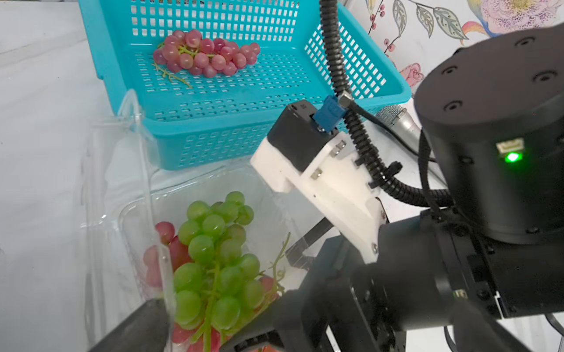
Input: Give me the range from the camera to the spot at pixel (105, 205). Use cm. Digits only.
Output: 28.7
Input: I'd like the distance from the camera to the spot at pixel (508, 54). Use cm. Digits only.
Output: 9.7
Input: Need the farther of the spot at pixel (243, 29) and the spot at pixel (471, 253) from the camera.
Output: spot at pixel (243, 29)
